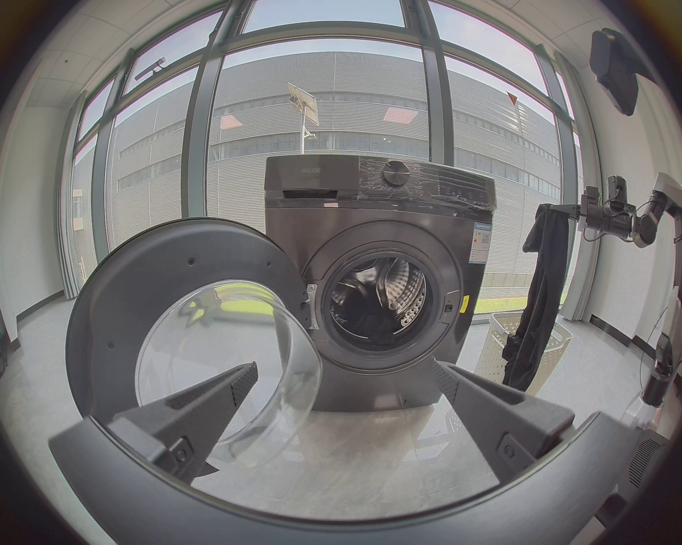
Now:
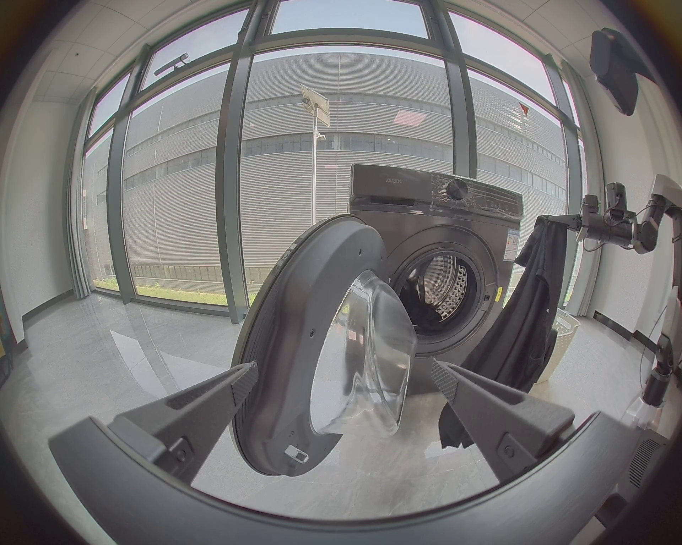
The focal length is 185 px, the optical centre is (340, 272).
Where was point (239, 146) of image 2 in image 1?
[207, 148]
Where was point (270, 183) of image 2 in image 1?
[234, 184]
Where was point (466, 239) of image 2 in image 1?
[414, 237]
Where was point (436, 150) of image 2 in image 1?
[409, 142]
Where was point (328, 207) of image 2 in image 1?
hidden
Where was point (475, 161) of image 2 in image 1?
[452, 155]
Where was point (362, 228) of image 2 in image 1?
[199, 232]
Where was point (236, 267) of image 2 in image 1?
hidden
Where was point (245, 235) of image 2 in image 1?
hidden
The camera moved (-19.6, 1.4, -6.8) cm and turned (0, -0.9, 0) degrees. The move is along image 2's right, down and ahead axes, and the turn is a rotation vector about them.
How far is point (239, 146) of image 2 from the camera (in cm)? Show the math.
In image 1: (207, 148)
Lens distortion: too large to triangulate
Estimated depth ≈ 97.3 cm
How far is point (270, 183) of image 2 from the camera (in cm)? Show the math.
In image 1: (234, 184)
Lens distortion: too large to triangulate
Estimated depth ≈ 105.2 cm
